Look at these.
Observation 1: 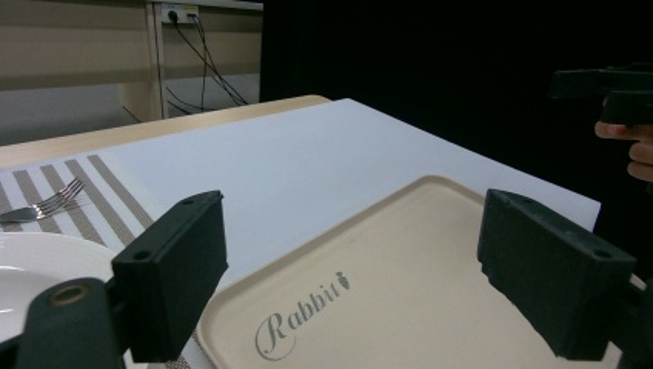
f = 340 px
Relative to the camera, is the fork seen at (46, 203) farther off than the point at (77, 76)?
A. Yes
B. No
B.

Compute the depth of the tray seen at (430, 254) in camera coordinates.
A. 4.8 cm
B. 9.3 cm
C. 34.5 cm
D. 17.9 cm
C.

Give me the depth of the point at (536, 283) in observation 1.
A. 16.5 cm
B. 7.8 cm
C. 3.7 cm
B.

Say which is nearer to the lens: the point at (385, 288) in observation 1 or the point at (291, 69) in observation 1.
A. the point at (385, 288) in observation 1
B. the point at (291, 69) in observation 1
A.

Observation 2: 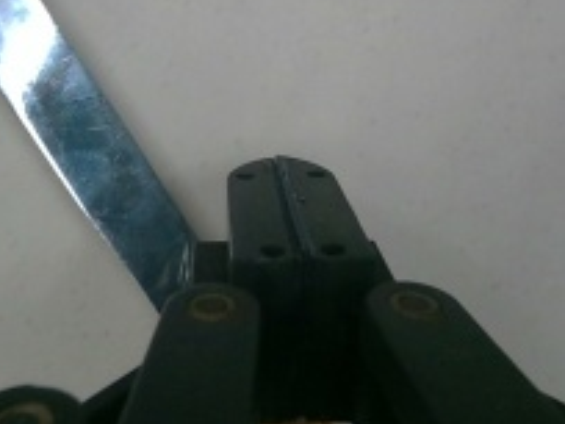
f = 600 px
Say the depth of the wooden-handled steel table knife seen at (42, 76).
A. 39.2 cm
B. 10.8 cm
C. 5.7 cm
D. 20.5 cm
B.

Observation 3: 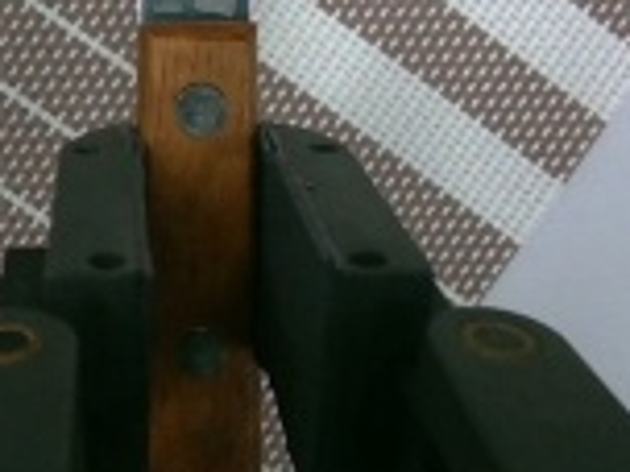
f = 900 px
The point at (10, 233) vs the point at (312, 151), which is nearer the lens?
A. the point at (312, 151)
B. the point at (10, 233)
A.

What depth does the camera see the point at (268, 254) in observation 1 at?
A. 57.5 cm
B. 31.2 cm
B.

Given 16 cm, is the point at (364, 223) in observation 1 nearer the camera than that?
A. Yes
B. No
B.

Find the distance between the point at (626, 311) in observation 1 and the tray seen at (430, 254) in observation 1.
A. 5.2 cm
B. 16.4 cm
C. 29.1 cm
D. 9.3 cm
C.

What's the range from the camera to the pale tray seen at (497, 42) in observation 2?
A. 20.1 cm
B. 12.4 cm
B.

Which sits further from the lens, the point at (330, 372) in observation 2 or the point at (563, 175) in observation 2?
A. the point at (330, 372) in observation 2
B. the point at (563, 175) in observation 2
B.

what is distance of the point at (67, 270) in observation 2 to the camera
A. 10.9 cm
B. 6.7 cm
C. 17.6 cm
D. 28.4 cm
A.

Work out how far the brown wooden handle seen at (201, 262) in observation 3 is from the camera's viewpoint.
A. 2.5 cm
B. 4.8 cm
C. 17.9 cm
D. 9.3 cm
D.

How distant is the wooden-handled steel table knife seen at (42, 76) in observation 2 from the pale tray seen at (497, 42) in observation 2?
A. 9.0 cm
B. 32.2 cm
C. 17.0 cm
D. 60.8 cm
A.

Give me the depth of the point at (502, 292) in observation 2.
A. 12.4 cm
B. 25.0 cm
A.

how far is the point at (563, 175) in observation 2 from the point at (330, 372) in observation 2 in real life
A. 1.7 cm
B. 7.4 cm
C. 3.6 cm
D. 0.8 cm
B.

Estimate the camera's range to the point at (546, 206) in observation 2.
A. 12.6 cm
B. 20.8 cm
A.

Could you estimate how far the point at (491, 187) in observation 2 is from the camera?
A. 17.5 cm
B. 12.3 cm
B.

